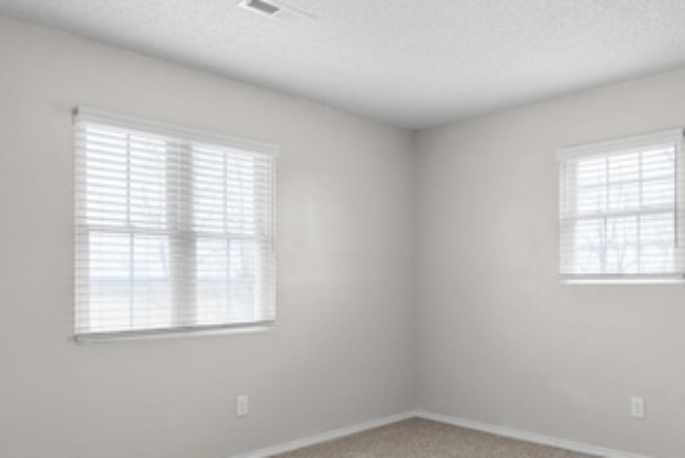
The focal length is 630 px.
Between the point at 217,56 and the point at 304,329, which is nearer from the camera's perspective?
the point at 217,56

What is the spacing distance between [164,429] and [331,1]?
8.35 ft

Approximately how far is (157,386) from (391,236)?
7.31 ft

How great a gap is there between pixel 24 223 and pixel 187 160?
100 cm

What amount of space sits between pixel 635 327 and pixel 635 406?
0.51 m

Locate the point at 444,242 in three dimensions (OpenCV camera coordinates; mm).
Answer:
(844, 121, 5097)

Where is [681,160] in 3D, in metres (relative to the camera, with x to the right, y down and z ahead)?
(2.08, -0.42, 3.71)

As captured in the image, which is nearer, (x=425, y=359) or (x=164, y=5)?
(x=164, y=5)

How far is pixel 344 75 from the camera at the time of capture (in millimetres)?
4104

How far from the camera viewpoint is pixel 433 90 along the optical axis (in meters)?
4.31

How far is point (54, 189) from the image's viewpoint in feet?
11.3

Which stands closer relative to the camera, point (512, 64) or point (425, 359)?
point (512, 64)

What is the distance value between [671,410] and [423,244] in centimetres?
232

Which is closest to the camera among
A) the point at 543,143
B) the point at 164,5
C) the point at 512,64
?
the point at 164,5

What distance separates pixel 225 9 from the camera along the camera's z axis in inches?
126

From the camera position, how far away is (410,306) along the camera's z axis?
5278mm

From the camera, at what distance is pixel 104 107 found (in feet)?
12.0

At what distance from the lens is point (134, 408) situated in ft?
11.9

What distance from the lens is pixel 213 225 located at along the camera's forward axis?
161 inches

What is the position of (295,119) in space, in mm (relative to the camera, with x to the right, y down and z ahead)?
(-308, -757, 4602)

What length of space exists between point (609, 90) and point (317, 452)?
10.3ft

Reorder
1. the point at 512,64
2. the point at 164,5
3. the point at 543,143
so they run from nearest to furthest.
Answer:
the point at 164,5 → the point at 512,64 → the point at 543,143

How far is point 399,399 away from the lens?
5135 mm
